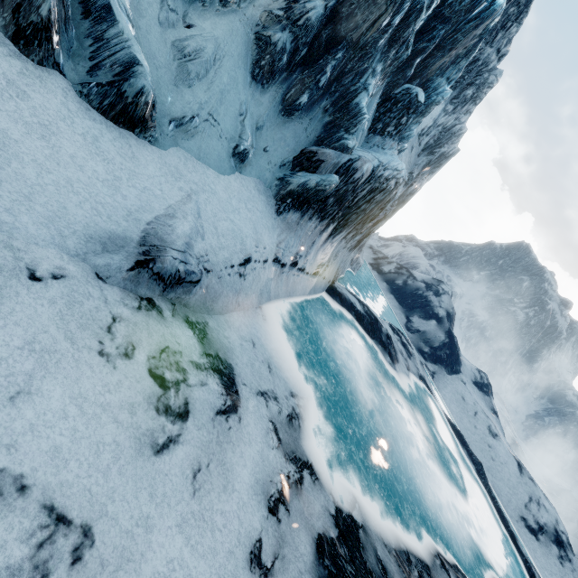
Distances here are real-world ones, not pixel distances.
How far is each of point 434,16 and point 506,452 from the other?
109 ft

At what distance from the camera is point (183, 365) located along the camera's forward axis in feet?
15.6

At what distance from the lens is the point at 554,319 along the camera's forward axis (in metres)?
70.1

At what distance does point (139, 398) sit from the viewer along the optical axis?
387 centimetres

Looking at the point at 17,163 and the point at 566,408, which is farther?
the point at 566,408

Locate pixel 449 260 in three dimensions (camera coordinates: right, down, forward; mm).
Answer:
(43162, -7660, 77812)

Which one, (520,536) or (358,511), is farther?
(520,536)

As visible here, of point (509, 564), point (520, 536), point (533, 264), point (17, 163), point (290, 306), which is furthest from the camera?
point (533, 264)

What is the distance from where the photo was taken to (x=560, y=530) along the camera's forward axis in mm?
23656

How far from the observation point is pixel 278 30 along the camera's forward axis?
23.7 feet

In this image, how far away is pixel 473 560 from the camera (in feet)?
40.4

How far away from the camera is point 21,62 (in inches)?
164

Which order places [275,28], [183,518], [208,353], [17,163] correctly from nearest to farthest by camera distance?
[183,518]
[17,163]
[208,353]
[275,28]

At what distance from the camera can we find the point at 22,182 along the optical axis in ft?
12.7

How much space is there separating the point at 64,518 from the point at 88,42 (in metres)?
6.62

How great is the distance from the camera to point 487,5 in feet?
32.8

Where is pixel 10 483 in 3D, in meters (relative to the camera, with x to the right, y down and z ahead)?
(-2.46, 1.72, 2.56)

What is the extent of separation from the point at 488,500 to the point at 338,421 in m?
19.1

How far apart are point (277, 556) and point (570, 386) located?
104206 millimetres

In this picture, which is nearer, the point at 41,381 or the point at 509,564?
the point at 41,381

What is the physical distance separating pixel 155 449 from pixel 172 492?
1.85 feet

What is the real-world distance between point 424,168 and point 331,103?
16.2 meters

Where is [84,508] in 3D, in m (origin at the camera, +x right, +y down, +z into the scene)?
(-2.03, 2.19, 2.88)
